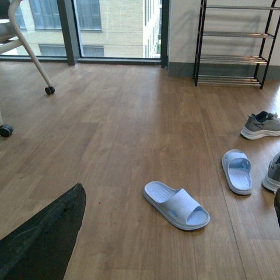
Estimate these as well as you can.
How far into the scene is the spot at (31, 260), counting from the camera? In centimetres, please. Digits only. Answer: 6.7
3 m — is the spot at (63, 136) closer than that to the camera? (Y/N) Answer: Y
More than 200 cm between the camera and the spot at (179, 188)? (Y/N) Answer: N
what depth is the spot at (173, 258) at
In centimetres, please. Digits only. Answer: 58.6
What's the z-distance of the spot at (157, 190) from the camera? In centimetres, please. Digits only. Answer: 78.8
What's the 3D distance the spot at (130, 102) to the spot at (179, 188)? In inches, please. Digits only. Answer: 31.4
